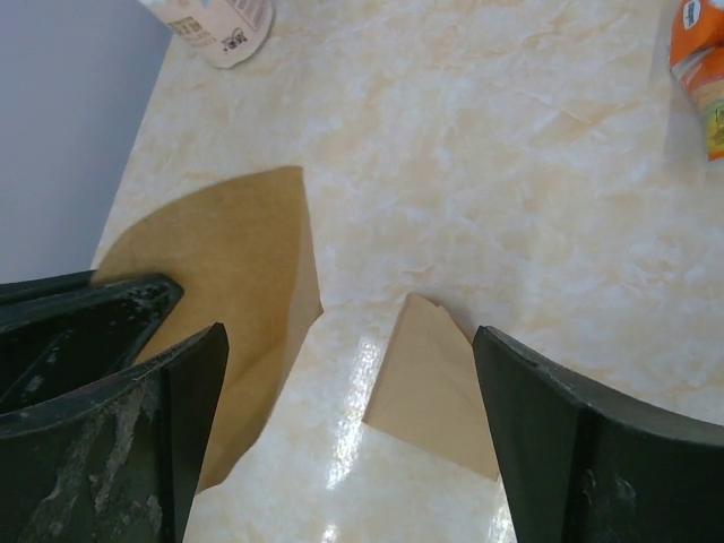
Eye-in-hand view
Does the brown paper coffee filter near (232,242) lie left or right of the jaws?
Left.
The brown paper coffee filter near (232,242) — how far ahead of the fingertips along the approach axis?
0.9 in.
